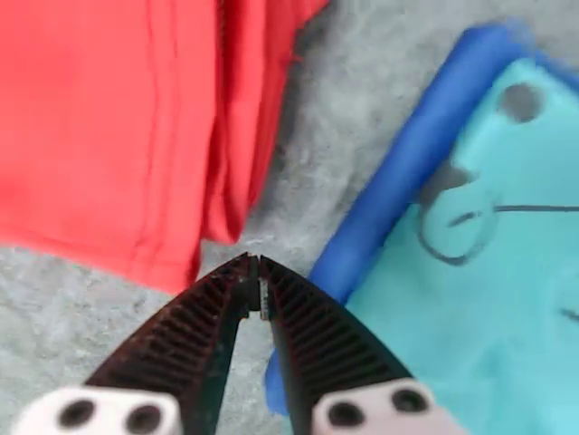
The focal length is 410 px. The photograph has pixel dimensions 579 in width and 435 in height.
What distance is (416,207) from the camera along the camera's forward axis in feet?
0.396

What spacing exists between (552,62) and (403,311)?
0.085 meters

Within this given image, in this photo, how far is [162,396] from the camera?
0.251ft

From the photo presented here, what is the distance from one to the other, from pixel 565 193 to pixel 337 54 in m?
0.077

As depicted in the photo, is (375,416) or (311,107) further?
(311,107)

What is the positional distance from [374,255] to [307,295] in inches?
1.43

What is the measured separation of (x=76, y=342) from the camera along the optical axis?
0.637 ft

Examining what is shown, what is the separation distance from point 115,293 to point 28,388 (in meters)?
0.089

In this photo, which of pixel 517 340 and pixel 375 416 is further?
pixel 517 340

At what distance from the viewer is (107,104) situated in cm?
12.2

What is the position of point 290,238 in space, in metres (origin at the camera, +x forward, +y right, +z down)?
(0.159, 0.003, 0.010)

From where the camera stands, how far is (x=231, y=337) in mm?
107

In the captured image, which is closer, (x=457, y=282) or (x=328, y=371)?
(x=328, y=371)

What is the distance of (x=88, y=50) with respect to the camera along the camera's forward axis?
0.118 meters

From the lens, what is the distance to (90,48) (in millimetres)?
118

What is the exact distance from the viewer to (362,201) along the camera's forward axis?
141 mm

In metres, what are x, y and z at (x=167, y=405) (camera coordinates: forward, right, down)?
(0.073, -0.021, 0.034)

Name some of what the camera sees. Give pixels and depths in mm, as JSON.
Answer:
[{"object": "blue shirt", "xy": [407, 173], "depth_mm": 130}]
